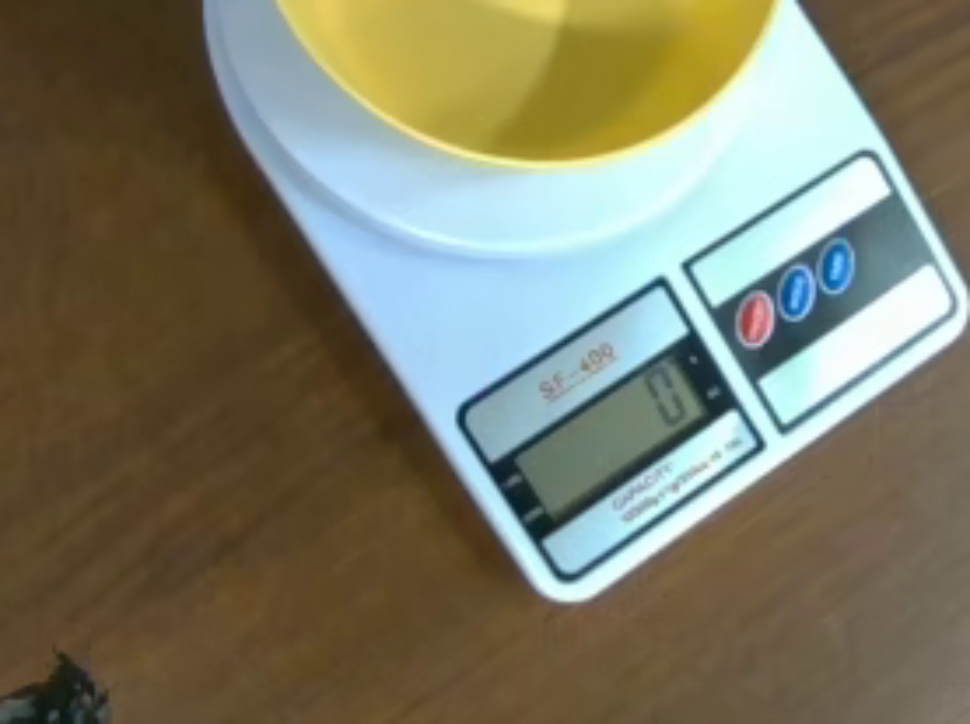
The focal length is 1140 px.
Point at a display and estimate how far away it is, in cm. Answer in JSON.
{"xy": [646, 410], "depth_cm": 30.9}
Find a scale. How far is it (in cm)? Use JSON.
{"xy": [639, 316], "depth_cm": 30.9}
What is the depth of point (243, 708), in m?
0.295
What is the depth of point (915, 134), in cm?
35.7
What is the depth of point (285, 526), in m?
0.303
